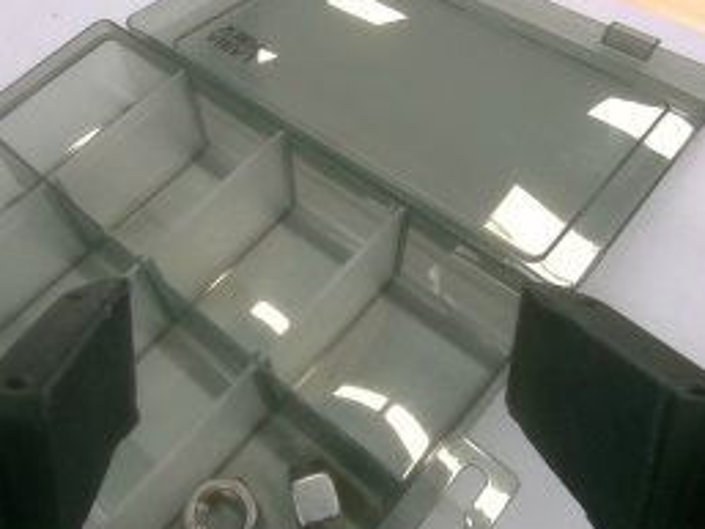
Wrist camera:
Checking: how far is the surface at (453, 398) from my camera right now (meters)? 0.193 m
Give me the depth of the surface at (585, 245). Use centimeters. 22.3 cm
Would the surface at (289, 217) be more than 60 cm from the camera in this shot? no
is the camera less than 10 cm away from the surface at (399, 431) no
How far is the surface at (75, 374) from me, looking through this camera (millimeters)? 69 mm
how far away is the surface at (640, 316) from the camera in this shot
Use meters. 0.210 m
